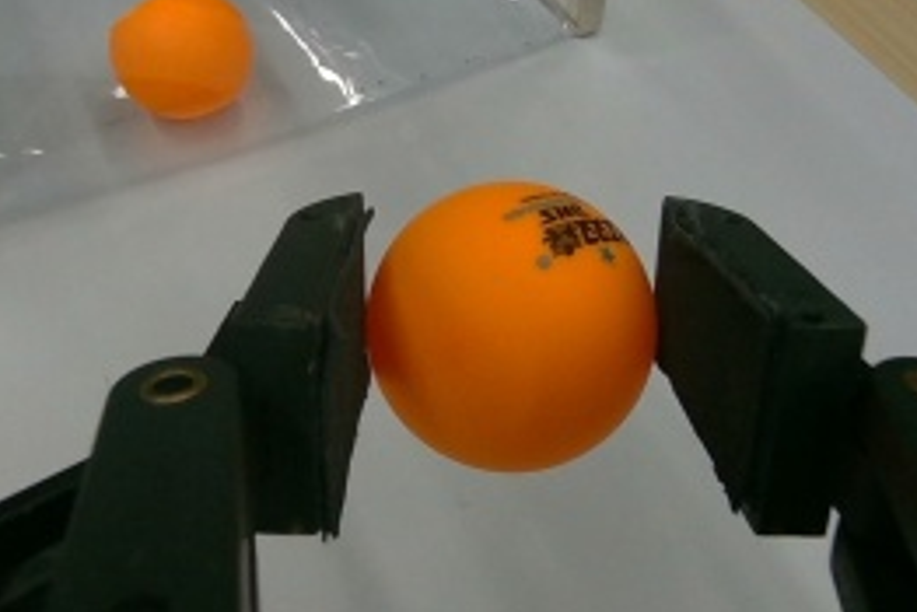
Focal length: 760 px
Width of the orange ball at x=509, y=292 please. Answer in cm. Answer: 3.2 centimeters wide.
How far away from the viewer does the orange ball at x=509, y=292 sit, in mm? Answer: Close to 78 millimeters.
